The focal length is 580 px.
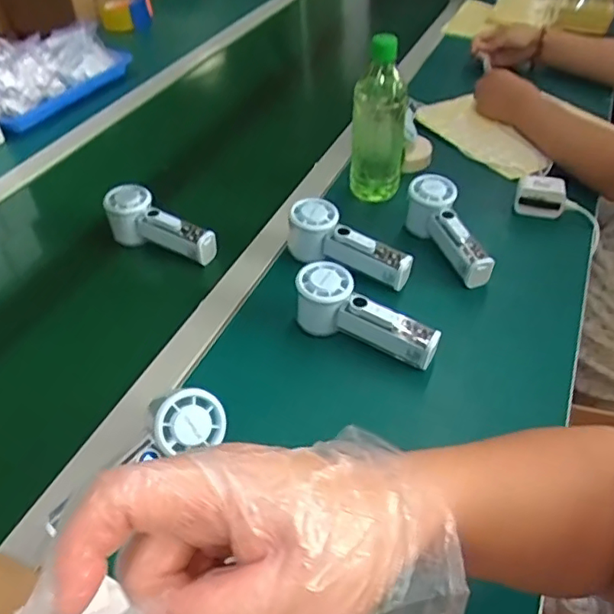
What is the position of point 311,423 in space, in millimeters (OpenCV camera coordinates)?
(6, 148, 735)

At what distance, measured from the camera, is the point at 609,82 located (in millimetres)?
1059

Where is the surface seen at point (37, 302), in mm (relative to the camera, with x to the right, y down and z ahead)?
(-571, -9, 1226)

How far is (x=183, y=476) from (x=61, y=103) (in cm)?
103.4

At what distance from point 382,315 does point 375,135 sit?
0.287 m

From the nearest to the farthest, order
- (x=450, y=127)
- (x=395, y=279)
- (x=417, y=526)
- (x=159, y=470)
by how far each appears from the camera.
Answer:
1. (x=159, y=470)
2. (x=417, y=526)
3. (x=395, y=279)
4. (x=450, y=127)

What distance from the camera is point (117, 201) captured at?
70.7 centimetres

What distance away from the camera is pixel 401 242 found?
0.749m

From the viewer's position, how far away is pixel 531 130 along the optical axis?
96.6 centimetres

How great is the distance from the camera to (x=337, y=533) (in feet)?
0.660

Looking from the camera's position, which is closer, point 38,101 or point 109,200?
point 109,200

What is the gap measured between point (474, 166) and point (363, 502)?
724 mm

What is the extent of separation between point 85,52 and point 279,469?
1.123 m

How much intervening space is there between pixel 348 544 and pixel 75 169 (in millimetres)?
1039

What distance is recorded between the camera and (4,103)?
0.997 metres

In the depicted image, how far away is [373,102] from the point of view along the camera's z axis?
68.8 cm

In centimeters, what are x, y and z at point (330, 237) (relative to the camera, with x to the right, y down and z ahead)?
(2.6, -7.9, 65.7)

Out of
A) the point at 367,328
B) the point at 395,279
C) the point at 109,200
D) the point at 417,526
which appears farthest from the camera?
the point at 109,200

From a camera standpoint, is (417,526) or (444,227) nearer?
(417,526)

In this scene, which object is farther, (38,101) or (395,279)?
(38,101)

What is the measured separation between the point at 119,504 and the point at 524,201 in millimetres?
671

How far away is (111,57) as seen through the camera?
1.123 m

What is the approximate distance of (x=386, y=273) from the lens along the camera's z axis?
63.7cm
